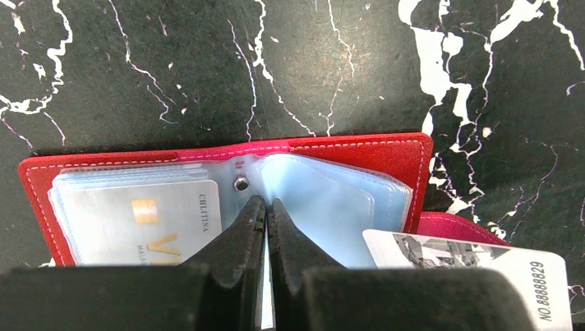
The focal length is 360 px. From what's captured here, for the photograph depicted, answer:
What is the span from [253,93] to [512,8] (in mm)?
97

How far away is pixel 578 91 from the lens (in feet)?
0.493

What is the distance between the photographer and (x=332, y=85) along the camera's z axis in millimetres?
132

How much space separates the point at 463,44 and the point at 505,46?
0.017m

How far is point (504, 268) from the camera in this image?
0.325 feet

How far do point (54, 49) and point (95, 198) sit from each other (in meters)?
0.055

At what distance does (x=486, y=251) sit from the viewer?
10.0 centimetres

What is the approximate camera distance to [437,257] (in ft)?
0.360

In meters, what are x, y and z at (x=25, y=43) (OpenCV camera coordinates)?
(-0.086, -0.040, 0.108)

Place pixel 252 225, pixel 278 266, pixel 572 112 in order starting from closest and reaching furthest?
pixel 278 266 → pixel 252 225 → pixel 572 112

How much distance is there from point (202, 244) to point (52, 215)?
6.2 centimetres

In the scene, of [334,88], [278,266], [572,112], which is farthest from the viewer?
[572,112]

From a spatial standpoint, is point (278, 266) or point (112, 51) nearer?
point (278, 266)

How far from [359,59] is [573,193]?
133 mm

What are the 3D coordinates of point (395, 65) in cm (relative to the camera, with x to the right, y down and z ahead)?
(3.8, -3.7, 13.2)

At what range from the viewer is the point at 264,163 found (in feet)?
0.458

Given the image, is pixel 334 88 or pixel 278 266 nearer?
pixel 278 266

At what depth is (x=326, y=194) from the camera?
0.144m

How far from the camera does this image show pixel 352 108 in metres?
0.138

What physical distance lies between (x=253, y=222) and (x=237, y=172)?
36mm

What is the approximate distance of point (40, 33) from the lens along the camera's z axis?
0.108m

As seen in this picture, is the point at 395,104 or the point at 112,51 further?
the point at 395,104

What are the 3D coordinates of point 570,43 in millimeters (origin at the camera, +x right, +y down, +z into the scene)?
(105, -46, 139)
